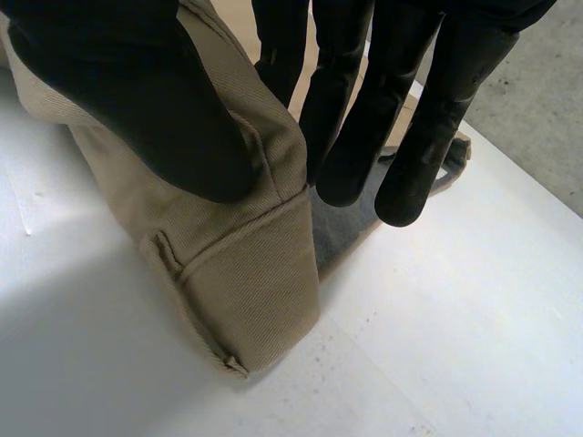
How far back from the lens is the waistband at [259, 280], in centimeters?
Approximately 11.1 cm.
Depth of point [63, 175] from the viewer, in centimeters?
Approximately 14.0 cm.
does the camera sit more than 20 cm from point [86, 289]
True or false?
False
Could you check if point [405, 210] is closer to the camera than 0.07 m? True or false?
False
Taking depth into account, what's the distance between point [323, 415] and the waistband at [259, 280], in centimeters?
Estimated: 5.9 cm.
